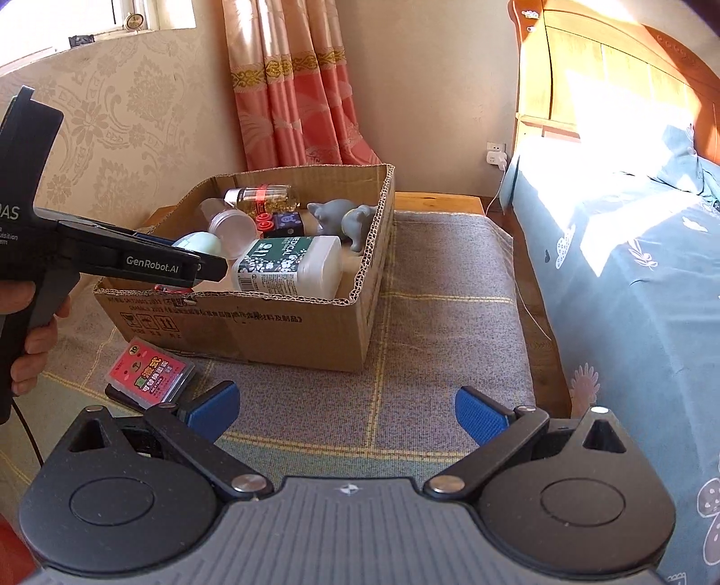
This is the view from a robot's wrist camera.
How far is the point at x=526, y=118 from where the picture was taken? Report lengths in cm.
96.3 cm
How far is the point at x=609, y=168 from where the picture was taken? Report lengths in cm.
79.2 cm
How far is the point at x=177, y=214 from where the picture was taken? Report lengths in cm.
36.1 cm
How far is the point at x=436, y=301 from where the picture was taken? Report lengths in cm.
30.8 cm
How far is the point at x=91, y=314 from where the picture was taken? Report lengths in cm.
33.3 cm
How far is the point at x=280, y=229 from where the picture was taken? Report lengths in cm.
34.6 cm
